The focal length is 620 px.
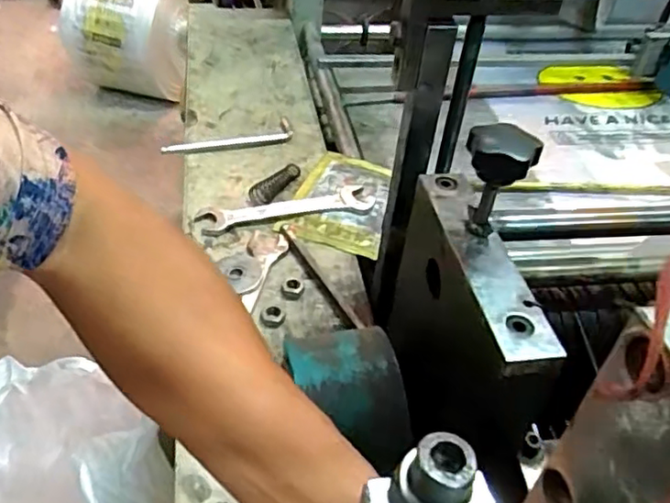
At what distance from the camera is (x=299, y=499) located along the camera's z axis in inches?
10.82

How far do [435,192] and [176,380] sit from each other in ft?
0.633

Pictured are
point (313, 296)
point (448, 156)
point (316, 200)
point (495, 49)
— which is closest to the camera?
point (448, 156)

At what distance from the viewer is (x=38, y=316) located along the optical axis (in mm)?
1616

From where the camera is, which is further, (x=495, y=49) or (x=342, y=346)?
(x=495, y=49)

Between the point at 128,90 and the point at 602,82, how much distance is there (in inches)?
78.27

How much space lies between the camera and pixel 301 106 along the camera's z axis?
2.519 ft

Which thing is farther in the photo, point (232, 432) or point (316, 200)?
point (316, 200)

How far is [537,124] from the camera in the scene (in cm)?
88.3

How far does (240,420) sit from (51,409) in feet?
1.522

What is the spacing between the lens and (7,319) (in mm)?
1601

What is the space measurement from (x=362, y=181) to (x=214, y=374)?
1.338ft

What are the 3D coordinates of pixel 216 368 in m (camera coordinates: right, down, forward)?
(-0.055, 0.053, 0.285)

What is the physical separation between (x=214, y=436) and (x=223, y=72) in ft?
2.165

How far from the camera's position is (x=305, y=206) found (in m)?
0.623

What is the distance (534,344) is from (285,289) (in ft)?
0.908

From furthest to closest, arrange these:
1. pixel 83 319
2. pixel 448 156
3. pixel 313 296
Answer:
1. pixel 313 296
2. pixel 448 156
3. pixel 83 319

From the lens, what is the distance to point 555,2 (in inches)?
14.70

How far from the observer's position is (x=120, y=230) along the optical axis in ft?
0.985

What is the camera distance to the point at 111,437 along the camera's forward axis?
0.595m

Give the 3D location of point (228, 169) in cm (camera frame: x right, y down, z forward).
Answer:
(-11.7, -9.0, 65.9)

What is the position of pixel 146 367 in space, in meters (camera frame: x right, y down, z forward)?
(-0.091, 0.055, 0.293)

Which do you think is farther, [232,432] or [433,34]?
[433,34]
